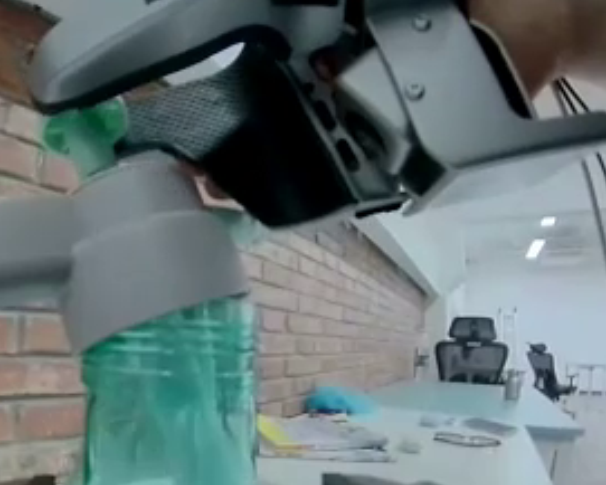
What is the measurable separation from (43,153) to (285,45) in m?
0.432

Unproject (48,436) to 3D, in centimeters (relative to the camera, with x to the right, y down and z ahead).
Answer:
(-32.6, 25.1, 30.6)

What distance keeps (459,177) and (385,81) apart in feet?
0.130

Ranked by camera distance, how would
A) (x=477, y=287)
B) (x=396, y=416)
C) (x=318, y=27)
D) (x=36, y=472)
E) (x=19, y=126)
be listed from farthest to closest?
(x=477, y=287), (x=396, y=416), (x=19, y=126), (x=36, y=472), (x=318, y=27)

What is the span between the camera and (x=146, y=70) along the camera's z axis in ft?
0.385

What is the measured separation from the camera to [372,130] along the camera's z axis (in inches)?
5.03

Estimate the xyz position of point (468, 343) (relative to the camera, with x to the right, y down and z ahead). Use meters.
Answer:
(1.231, 0.676, 2.402)

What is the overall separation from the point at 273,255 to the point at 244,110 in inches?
29.14

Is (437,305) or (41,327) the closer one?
(41,327)

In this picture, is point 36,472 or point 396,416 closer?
point 36,472

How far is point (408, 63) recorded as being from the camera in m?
0.114

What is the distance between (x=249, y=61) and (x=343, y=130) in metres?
0.057

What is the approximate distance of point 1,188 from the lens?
32.5 cm

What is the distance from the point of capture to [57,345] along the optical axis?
35.2 cm

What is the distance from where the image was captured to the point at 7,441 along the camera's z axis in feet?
0.844

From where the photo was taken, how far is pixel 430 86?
0.366 ft

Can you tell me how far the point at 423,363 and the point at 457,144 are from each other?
2.251m

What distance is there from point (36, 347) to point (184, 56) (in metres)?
0.411

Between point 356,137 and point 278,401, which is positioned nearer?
point 356,137

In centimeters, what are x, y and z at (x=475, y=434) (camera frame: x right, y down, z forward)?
(45.8, 44.9, 76.0)

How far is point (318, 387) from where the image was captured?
1038 millimetres

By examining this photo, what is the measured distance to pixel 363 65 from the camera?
0.120m

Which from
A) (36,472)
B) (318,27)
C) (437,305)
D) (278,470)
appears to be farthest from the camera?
(437,305)
